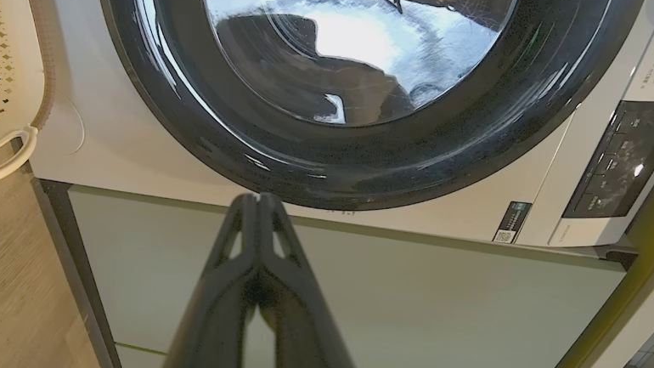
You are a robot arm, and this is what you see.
If you measured straight from the door at pixel x=574, y=63 to the point at x=298, y=55 with a ruler, what would you get in m? Just the number.
Answer:
0.262
Less than 1 m from the camera: is that where the door at pixel x=574, y=63 is? Reply YES or NO.
Answer:
YES
What's the depth to the point at x=101, y=353 in m? Just the number.
Answer:
0.936
The point at x=43, y=120 and the point at x=335, y=294: which of them is farther from the lens?
Answer:
point at x=335, y=294
